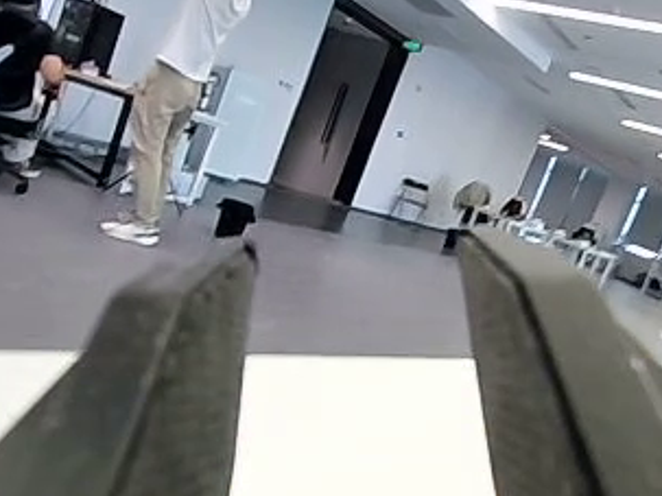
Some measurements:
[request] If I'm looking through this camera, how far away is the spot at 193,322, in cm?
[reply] I'd estimate 7.1 cm.
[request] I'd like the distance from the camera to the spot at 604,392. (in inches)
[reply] The depth is 2.4 in.
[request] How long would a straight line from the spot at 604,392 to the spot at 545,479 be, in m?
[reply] Looks like 0.010 m.
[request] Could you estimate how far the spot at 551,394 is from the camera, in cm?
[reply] 6.2 cm from the camera.
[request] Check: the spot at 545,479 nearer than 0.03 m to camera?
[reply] no
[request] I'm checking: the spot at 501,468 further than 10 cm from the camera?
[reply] no
